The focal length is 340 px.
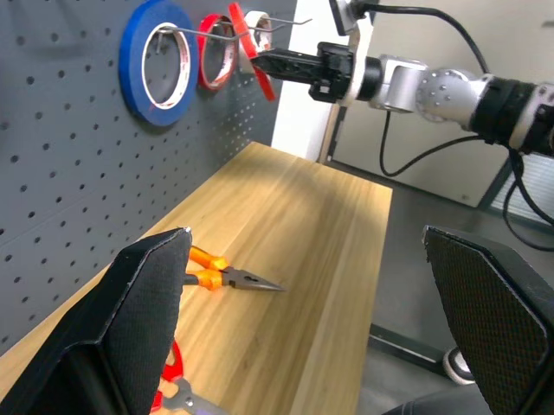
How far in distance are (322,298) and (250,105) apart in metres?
0.372

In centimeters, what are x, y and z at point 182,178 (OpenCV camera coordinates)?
(-12.2, -4.1, 45.0)

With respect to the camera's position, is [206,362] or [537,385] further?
[206,362]

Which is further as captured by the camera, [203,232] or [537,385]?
[203,232]

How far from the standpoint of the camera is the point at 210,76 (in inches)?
16.29

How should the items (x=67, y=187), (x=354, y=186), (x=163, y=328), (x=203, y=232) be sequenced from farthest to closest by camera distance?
1. (x=354, y=186)
2. (x=203, y=232)
3. (x=67, y=187)
4. (x=163, y=328)

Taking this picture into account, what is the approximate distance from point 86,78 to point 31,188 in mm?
91

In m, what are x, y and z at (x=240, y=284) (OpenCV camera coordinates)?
(-0.037, 0.081, 0.367)

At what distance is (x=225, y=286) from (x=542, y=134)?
34.8cm

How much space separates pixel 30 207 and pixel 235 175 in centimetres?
33.0

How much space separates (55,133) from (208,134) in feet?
0.811

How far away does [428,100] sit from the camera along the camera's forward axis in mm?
366

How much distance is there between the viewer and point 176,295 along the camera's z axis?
92 mm

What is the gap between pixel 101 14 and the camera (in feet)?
0.810

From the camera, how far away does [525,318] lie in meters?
0.063

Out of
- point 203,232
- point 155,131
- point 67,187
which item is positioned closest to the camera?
point 67,187

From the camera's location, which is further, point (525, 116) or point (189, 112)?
point (189, 112)

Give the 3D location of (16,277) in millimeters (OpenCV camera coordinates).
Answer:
(-203, 54, 265)

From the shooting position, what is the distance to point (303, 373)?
1.009ft

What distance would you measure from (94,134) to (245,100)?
0.329m

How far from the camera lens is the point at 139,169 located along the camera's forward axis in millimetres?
356

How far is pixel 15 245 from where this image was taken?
25.1 centimetres

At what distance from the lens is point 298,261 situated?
1.389 ft
